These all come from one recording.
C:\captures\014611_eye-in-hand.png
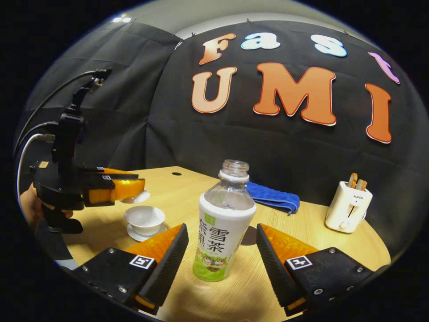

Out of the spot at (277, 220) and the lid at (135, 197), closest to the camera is the lid at (135, 197).
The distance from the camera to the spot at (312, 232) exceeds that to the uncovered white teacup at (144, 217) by four centimetres.
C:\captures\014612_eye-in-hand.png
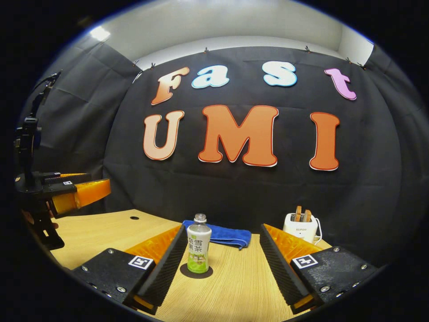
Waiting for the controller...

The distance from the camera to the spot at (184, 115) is seventy centimetres.
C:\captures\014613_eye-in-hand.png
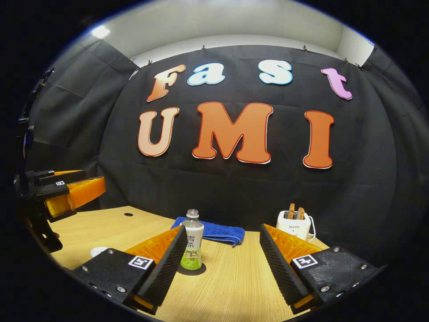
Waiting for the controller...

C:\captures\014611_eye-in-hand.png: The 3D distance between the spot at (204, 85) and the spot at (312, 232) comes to eighty-six centimetres.
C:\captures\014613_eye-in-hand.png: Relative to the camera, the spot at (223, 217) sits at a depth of fifty-eight centimetres.
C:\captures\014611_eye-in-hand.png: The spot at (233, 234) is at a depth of twelve centimetres.
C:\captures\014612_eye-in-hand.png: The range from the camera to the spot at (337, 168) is forty-two centimetres.
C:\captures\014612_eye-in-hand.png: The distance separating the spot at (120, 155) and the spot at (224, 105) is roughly seventy-four centimetres.
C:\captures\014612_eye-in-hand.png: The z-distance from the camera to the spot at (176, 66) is eighty-seven centimetres.
